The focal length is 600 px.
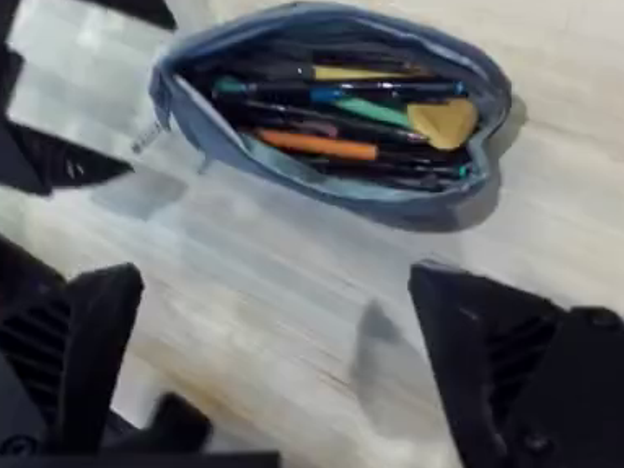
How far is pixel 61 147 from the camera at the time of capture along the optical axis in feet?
1.241

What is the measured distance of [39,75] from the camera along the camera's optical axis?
1.702 ft

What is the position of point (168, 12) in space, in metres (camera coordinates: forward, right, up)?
(0.394, -0.096, 0.149)

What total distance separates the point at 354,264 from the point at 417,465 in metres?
0.132

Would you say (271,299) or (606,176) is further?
(271,299)

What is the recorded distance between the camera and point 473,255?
0.377m

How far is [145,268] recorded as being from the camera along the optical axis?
18.23 inches

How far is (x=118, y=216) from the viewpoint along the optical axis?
0.476 m

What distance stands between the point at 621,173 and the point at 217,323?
279mm

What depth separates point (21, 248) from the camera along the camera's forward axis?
51.1 cm

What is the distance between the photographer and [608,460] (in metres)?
0.106

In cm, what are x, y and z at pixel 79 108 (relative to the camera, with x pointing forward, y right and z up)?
(50.0, -20.0, 10.8)

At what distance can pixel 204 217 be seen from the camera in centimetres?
44.8

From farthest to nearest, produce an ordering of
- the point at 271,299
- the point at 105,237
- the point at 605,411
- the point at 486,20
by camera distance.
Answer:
1. the point at 105,237
2. the point at 271,299
3. the point at 486,20
4. the point at 605,411

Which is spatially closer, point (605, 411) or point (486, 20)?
point (605, 411)

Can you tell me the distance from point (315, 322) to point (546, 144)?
0.604ft

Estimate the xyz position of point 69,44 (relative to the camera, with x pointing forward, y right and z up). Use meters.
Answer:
(0.509, -0.213, 0.166)

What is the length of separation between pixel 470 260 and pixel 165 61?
0.736 feet

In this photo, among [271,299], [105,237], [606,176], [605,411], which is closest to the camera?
[605,411]

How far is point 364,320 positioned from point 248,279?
0.295ft

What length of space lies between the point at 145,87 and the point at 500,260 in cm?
30.3

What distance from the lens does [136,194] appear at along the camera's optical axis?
472mm

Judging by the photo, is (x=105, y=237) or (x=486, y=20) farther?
(x=105, y=237)
